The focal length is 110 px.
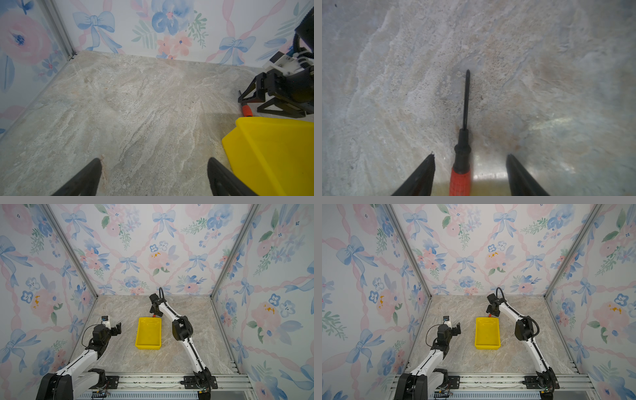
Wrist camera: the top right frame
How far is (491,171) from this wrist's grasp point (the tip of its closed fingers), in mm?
28

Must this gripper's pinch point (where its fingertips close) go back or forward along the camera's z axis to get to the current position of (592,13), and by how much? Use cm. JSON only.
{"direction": "back", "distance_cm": 1.7}

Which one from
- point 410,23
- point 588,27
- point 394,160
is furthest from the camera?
point 394,160

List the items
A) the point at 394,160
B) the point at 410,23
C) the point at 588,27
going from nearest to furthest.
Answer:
the point at 588,27
the point at 410,23
the point at 394,160

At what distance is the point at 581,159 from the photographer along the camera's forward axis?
0.089 metres

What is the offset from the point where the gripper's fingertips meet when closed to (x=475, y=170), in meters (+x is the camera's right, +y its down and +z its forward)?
(0.005, 0.018, 0.015)

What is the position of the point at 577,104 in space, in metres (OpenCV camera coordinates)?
(0.082, 0.005, 0.085)

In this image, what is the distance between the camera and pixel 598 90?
0.267 ft

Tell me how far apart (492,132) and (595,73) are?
3.48 inches

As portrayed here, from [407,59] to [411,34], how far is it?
2.2cm

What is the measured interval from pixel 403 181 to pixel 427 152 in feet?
0.167

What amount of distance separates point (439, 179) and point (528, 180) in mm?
94

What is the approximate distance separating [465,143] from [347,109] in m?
0.150

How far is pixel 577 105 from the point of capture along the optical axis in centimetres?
8.5

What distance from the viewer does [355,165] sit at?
141 millimetres

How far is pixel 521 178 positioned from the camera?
6.7 centimetres

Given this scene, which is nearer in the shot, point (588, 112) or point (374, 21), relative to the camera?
point (588, 112)

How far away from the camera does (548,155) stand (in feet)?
0.307

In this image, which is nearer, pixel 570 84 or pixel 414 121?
pixel 570 84

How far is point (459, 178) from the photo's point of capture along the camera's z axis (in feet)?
0.325

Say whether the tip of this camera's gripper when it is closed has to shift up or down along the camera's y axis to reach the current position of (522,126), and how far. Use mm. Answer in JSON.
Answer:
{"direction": "up", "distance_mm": 27}

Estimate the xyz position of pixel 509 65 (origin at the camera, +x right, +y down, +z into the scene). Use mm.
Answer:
(31, -25, 92)

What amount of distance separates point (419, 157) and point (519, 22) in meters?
0.154

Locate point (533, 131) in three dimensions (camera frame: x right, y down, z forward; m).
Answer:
(0.053, 0.028, 0.094)

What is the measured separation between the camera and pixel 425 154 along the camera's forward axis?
118 mm

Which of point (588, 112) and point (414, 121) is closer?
point (588, 112)

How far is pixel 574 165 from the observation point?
3.55 inches
